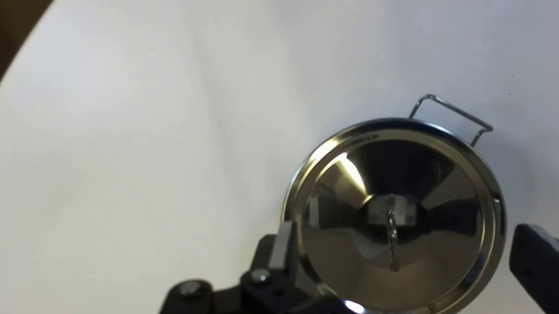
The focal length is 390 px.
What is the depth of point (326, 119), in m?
0.204
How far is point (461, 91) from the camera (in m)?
0.196
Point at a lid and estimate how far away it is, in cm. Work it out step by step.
Pixel: (394, 207)
Edges: (294, 177), (499, 259)
Apparent size = √((499 − 294)² + (259 − 177)²) = 221 px
Actual size ≈ 9.7 cm
Distance = focal length × actual size ÷ apparent size = 390 × 9.7 ÷ 221 = 17.1 cm
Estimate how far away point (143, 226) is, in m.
0.227
